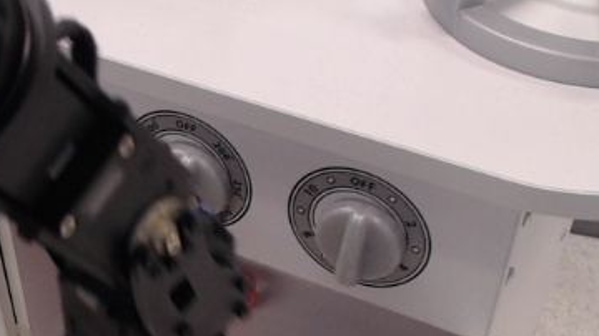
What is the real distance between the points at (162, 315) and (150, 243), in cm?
2.9
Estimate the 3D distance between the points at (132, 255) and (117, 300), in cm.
3.2
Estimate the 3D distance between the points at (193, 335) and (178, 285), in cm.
1.6
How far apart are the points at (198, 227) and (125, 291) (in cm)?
3.3
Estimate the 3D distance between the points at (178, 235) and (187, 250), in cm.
0.5
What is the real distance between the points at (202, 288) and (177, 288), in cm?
0.9
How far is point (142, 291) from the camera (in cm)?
25.2
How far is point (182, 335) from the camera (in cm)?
28.0
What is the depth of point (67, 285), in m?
0.28
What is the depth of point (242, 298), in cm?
29.3
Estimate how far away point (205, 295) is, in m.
0.28
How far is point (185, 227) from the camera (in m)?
0.25
